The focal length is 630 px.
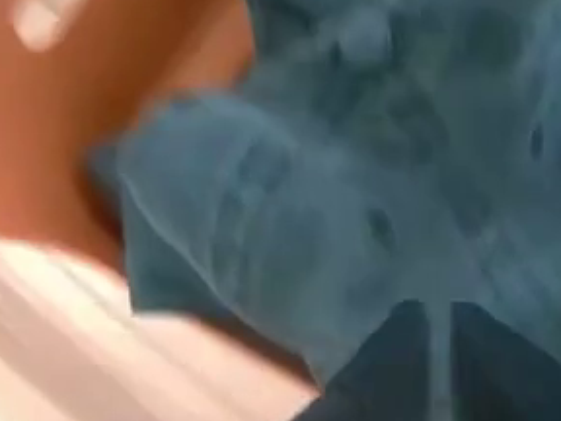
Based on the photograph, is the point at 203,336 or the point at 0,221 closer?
the point at 0,221

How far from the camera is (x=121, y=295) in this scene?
0.32m

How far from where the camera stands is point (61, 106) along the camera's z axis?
275mm

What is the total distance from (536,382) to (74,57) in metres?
0.24

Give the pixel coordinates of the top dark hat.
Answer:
(503, 139)

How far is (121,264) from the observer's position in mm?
261

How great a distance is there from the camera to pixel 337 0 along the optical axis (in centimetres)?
21.7

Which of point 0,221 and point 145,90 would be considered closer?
point 0,221

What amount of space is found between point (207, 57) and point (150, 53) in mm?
32

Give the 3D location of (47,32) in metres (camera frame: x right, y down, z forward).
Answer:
(-0.085, -0.067, 0.254)

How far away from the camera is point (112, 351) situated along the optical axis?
1.037 ft

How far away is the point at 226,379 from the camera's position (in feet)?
1.00

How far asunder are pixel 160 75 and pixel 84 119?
4.8cm

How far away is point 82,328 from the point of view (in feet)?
1.05

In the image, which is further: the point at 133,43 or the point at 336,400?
the point at 133,43

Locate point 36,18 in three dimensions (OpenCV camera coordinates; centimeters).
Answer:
(-8.9, -7.1, 25.2)

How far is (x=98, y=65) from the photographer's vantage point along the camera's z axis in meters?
0.28

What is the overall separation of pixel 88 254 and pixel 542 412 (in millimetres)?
215
